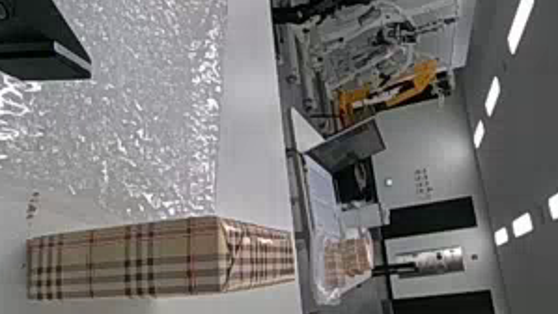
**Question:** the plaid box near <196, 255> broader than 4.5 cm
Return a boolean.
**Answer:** false

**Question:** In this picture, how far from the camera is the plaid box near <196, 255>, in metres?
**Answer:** roughly 0.165 m

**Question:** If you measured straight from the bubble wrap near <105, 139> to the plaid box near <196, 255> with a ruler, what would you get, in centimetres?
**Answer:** roughly 13.4 cm

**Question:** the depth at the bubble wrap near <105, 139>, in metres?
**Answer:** roughly 0.256 m

